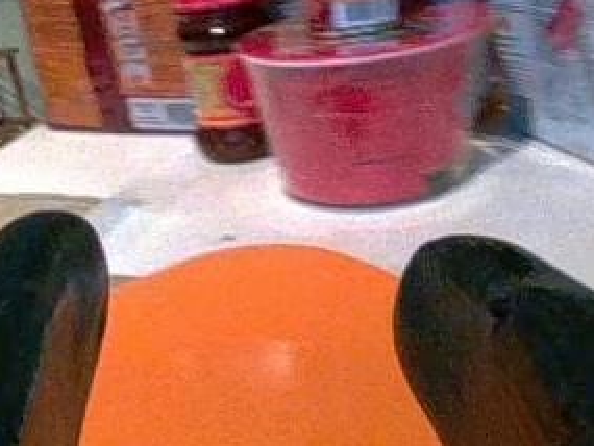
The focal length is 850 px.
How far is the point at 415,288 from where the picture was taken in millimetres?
100

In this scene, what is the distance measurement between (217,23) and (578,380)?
443mm

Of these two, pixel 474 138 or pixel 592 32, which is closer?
pixel 592 32

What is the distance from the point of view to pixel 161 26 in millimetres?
541

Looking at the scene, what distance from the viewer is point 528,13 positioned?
423 mm

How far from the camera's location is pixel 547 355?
0.073 metres

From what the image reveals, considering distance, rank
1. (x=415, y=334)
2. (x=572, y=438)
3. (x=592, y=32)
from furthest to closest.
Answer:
1. (x=592, y=32)
2. (x=415, y=334)
3. (x=572, y=438)

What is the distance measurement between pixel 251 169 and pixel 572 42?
0.189m

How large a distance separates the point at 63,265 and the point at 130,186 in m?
0.425

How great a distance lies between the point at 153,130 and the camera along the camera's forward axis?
23.08 inches

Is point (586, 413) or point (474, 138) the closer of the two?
point (586, 413)

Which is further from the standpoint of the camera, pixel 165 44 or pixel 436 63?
pixel 165 44

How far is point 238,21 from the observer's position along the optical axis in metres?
0.487

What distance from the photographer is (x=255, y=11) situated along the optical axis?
0.488m

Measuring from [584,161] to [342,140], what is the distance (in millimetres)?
123

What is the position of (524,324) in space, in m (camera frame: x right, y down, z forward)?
(0.020, 0.009, 0.077)

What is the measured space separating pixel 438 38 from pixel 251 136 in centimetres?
14.5

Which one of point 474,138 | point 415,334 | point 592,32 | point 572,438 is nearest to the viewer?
point 572,438

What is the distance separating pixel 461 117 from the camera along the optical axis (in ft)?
1.386

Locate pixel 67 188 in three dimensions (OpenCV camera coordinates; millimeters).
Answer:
(-143, -21, 512)

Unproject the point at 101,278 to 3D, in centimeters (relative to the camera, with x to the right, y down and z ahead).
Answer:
(-2.3, 0.7, 9.8)

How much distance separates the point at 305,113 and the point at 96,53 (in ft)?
0.734

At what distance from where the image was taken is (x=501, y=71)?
470 mm
